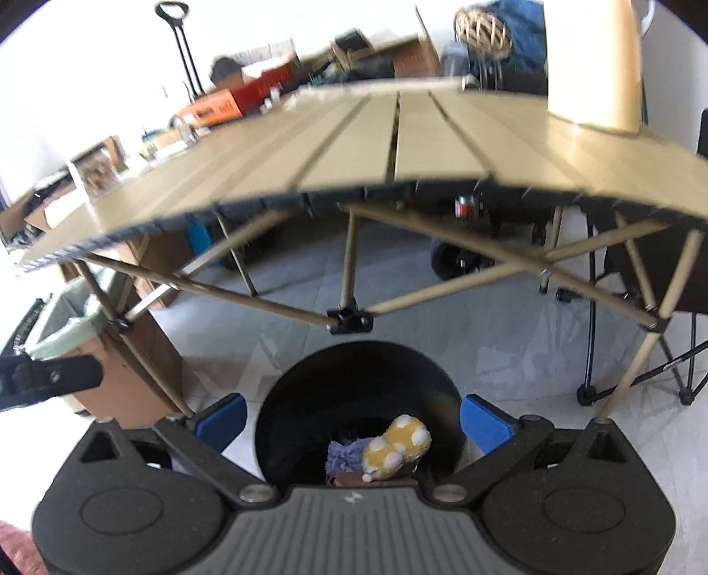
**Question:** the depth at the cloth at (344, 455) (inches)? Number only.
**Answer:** 18.5

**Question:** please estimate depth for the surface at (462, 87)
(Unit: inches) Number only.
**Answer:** 21.2

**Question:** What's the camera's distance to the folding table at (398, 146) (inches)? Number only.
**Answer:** 8.6

